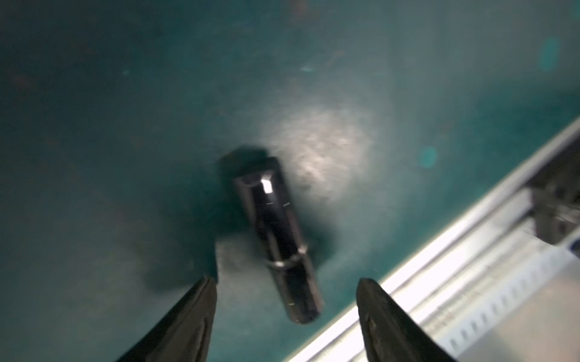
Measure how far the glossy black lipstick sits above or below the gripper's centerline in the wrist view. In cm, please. Just 2.6 centimeters up.
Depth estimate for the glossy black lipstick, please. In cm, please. Close to 8.6 centimeters.
